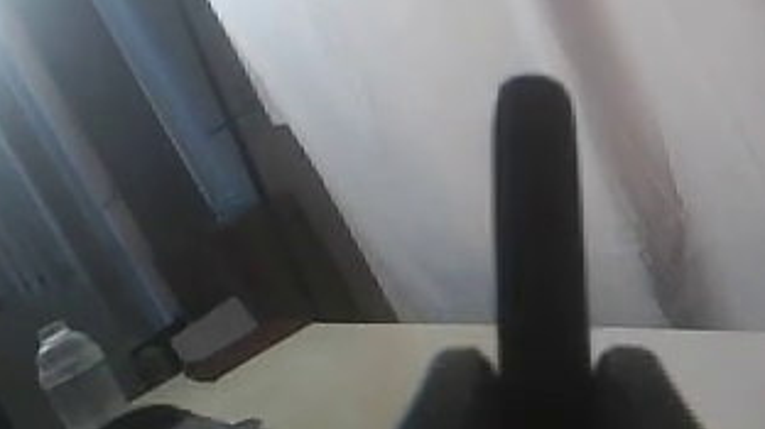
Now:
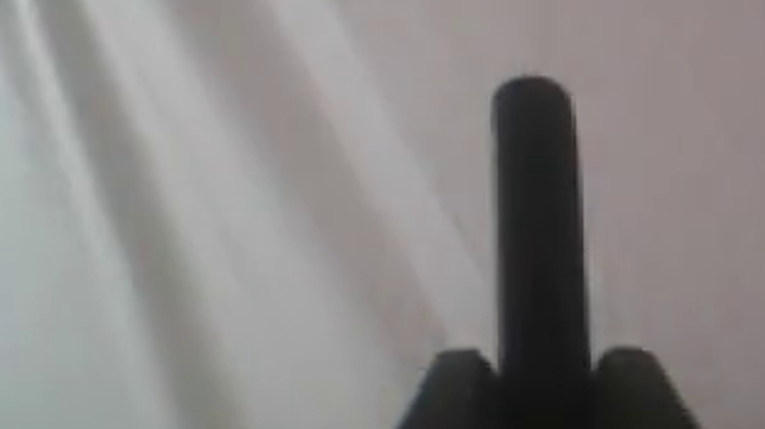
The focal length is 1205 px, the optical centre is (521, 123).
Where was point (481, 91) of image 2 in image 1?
out of view
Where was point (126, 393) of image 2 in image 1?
[519, 44]
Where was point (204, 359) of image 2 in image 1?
[592, 9]
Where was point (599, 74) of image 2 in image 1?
out of view
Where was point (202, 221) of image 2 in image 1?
out of view
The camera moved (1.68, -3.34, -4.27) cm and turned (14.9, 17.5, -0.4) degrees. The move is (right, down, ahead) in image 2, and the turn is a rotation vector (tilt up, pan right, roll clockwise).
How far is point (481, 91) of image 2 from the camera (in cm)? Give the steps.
Same point in image 1: out of view, so can't triangulate
Depth by eye ≈ 76.2 cm
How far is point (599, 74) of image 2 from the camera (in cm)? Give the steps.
Same point in image 1: out of view, so can't triangulate
Depth by eye ≈ 69.6 cm
